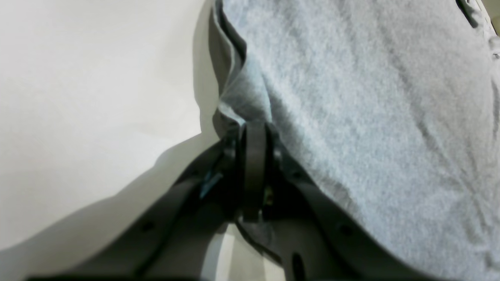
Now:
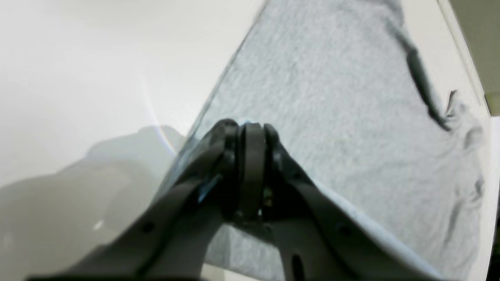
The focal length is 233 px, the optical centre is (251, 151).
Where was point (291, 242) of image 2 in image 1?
on the gripper
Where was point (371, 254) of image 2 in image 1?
on the gripper
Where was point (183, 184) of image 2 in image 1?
on the gripper
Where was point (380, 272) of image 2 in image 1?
on the gripper
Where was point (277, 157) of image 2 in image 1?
on the gripper
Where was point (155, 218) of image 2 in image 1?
on the gripper
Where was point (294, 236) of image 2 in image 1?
on the gripper
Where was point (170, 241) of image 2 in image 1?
on the gripper
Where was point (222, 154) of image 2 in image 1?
on the gripper
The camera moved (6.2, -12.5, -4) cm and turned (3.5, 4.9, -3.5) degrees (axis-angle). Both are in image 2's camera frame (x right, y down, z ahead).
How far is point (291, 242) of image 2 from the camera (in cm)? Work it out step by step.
In image 1: it moves with the camera, so can't triangulate
Depth by eye ≈ 8.2 cm
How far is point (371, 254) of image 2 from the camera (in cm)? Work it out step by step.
In image 1: it moves with the camera, so can't triangulate
Depth by eye ≈ 5.6 cm
